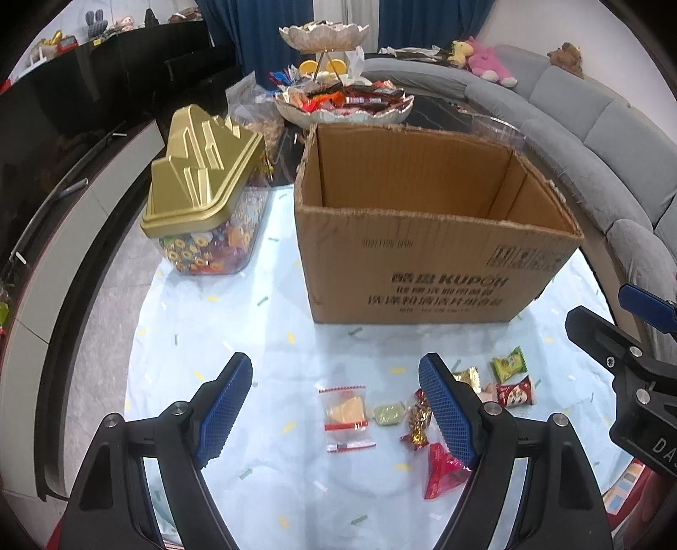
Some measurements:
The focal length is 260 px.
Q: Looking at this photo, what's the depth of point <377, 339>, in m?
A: 0.260 metres
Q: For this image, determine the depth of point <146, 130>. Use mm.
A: 967 millimetres
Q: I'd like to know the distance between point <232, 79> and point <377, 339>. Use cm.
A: 239.4 centimetres
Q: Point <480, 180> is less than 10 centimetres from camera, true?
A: no
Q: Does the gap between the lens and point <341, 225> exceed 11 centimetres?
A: yes
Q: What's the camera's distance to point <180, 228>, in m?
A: 0.238 metres
